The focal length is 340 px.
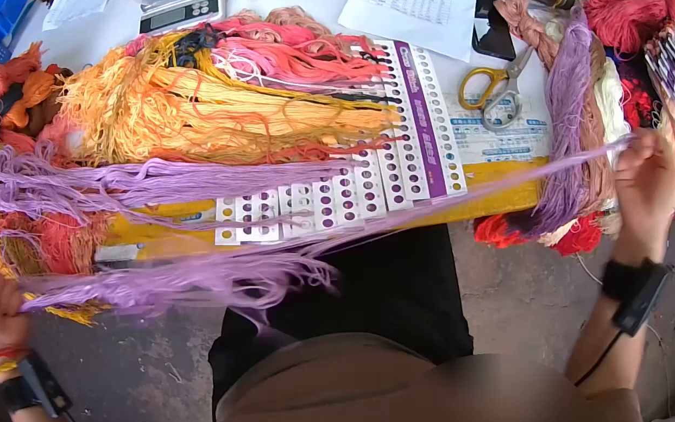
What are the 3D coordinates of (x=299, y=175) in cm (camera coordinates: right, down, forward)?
(-4.4, -4.1, 38.4)

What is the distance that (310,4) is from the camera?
0.468 metres

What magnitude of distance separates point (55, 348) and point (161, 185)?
1.049 meters

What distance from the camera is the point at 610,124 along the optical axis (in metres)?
0.397

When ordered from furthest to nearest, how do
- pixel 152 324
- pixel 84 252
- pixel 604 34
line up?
1. pixel 152 324
2. pixel 604 34
3. pixel 84 252

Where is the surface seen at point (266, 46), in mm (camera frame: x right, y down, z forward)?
(-93, -220, 402)

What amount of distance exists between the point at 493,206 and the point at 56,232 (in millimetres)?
564

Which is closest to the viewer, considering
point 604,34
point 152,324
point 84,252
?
point 84,252

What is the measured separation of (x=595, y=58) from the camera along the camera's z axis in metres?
0.395

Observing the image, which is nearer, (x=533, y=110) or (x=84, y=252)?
(x=84, y=252)

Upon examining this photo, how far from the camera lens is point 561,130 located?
398 mm

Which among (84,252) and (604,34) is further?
(604,34)

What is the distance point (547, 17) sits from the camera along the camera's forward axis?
0.505 m

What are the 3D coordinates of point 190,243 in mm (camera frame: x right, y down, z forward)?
(-173, 40, 369)

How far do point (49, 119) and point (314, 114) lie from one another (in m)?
0.431

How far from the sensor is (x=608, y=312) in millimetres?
237

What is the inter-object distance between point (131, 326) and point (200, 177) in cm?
88.9

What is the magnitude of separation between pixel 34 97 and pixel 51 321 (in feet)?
3.075

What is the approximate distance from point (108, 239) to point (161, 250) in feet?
0.292

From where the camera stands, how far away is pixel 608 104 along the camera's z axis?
0.393m

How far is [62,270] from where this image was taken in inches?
12.76

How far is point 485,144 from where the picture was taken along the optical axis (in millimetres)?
421
